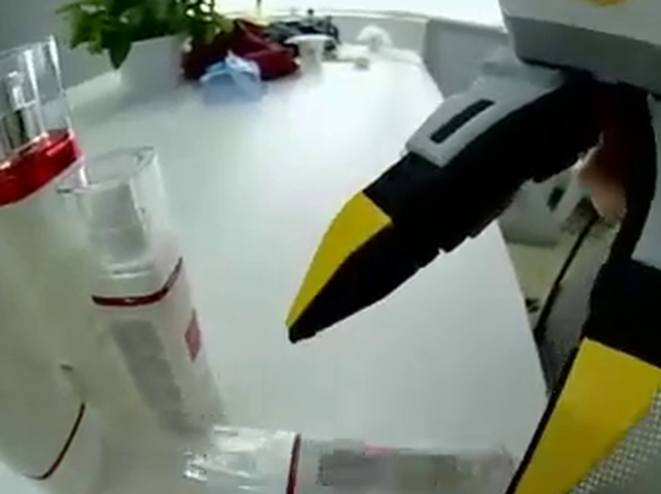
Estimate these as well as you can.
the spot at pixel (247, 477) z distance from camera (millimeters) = 151
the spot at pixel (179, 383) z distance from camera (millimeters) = 143
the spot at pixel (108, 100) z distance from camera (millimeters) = 830
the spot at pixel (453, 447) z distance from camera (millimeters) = 166
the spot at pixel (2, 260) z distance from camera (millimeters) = 99
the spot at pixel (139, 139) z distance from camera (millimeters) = 530
